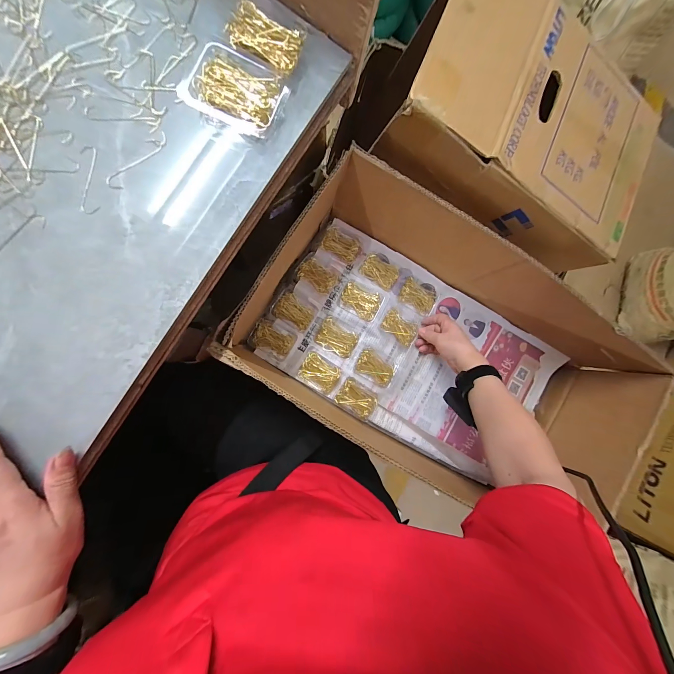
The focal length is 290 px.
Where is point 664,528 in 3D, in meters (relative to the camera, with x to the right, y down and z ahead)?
(1.116, 0.653, 0.997)

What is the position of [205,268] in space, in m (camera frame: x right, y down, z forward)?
(-0.129, -0.068, 0.287)

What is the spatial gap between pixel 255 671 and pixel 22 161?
435mm

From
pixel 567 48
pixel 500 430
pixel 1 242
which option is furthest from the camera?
pixel 567 48

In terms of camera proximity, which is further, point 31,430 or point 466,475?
point 466,475

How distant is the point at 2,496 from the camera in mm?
228

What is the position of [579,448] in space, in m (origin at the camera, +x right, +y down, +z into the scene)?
(0.490, 0.226, 0.591)

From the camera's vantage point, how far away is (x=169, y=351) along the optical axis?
293 mm

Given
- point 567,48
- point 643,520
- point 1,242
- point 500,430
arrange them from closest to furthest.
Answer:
1. point 1,242
2. point 500,430
3. point 567,48
4. point 643,520

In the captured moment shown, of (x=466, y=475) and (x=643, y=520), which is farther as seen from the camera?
(x=643, y=520)

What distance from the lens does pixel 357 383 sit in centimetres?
55.1

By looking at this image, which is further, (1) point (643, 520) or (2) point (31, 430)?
(1) point (643, 520)

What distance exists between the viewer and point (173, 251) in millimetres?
285

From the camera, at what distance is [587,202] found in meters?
0.501

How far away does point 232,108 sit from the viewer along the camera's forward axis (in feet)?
0.958

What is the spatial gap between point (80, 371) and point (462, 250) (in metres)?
0.524

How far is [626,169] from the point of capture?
0.527 metres

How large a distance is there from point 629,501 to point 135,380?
5.398 feet

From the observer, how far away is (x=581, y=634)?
15.8 centimetres

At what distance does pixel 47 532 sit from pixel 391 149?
61.4cm

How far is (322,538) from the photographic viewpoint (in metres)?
0.222

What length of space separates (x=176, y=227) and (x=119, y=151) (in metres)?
0.088

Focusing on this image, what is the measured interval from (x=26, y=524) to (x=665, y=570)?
1.491 m
